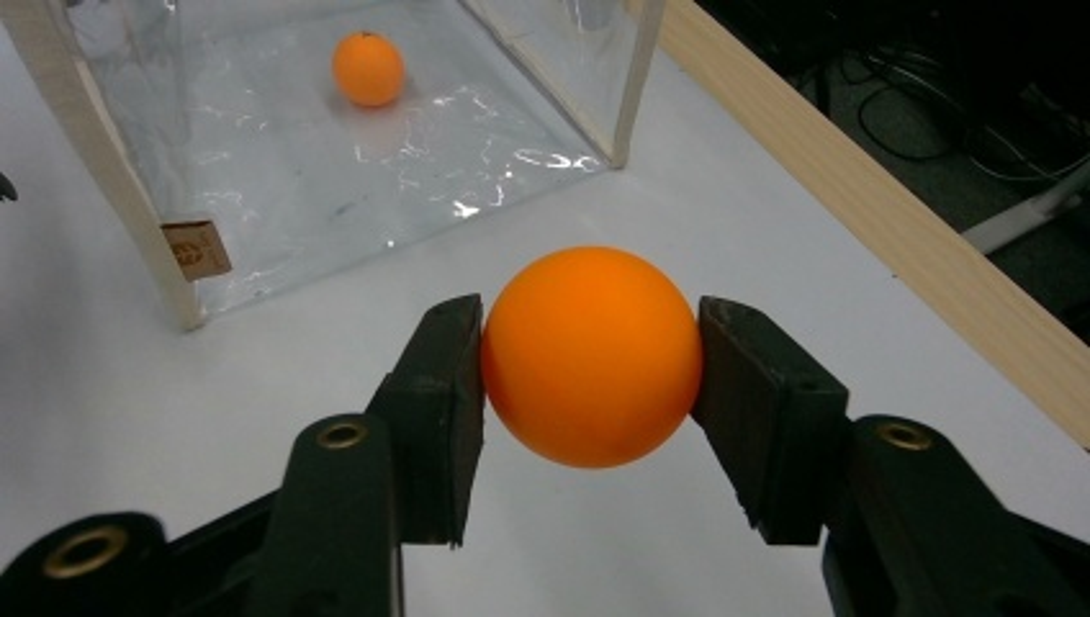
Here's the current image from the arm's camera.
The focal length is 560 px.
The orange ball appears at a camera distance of 8.0 cm.
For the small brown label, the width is 1.9 cm.
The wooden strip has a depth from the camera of 38.7 cm.
